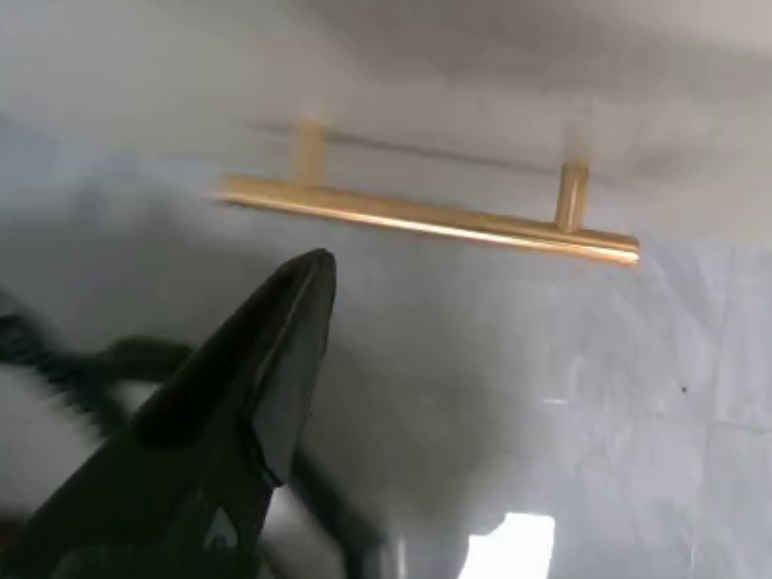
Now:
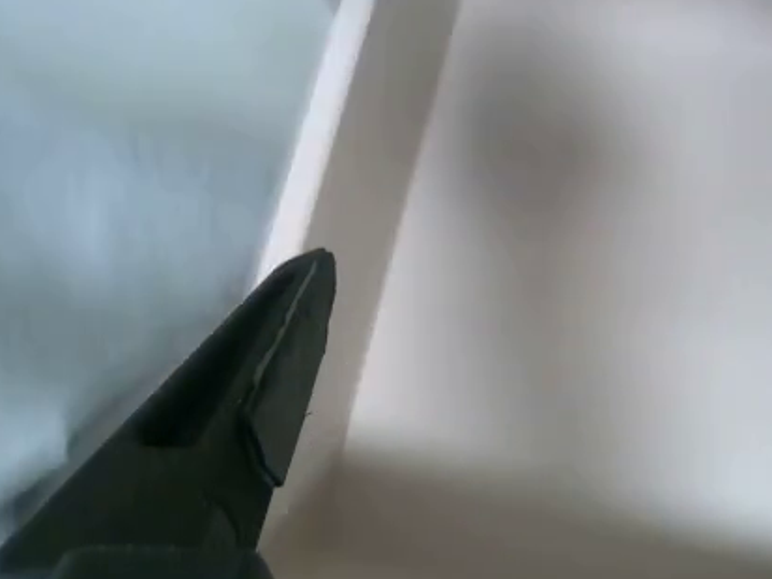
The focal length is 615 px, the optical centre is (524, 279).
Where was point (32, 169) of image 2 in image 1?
out of view
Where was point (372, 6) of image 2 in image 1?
out of view
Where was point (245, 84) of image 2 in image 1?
out of view
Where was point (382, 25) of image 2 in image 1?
out of view
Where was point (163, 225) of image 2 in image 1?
out of view
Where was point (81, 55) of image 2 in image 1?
out of view
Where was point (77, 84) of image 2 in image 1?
out of view
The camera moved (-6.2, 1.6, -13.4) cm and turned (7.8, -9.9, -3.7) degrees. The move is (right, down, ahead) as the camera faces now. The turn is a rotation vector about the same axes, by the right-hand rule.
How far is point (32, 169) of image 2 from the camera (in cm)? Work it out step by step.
In image 1: out of view, so can't triangulate
Estimated depth ≈ 86.0 cm
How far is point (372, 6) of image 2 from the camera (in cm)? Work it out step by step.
In image 1: out of view, so can't triangulate
Estimated depth ≈ 29.3 cm
